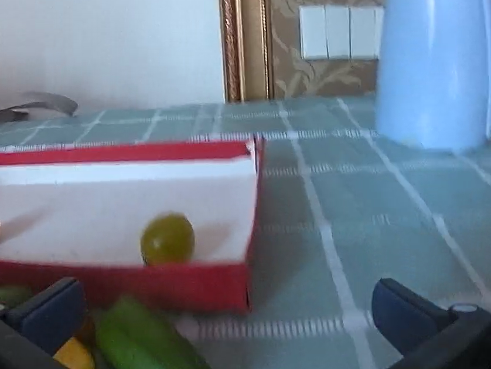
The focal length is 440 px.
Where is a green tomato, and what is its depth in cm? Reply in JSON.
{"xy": [168, 241], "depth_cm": 26.0}
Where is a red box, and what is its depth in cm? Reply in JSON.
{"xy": [77, 209], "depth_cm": 35.9}
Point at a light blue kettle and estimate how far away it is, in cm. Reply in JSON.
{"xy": [441, 88], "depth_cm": 43.2}
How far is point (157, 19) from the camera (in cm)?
78.2
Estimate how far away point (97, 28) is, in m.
0.79
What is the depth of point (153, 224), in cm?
26.6
